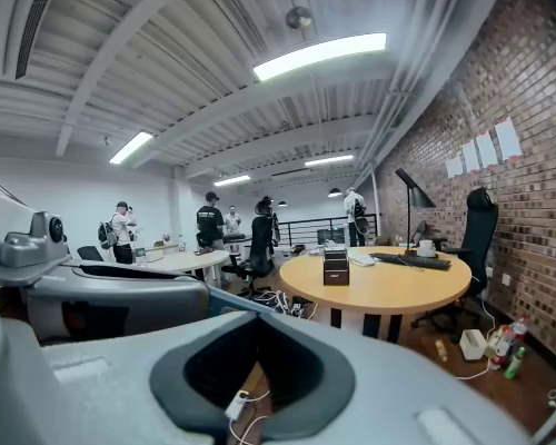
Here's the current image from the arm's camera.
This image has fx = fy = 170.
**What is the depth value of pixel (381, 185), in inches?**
Maybe 180.4 inches.

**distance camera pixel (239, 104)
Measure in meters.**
Depth: 2.141 meters.

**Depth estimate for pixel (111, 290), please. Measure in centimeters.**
5.8 centimeters, roughly.

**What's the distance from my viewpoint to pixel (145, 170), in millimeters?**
Somewhere near 3442 millimeters.

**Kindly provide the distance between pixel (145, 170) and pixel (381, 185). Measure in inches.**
That's roughly 257.2 inches.

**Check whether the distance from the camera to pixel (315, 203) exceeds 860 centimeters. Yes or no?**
No

